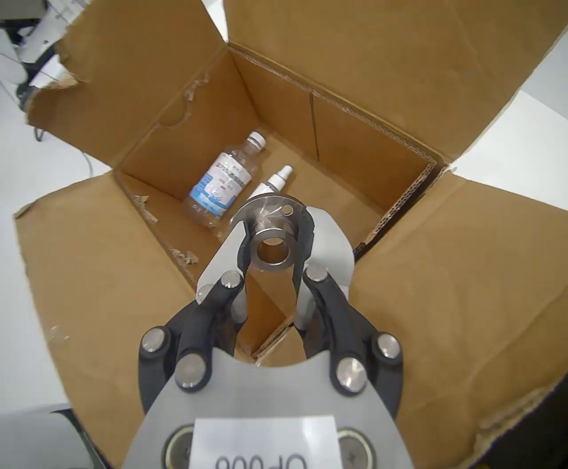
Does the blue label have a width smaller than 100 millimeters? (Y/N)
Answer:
Y
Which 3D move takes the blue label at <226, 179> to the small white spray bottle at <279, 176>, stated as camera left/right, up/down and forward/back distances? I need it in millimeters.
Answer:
right 85, up 9, forward 11
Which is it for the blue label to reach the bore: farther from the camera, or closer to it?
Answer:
closer
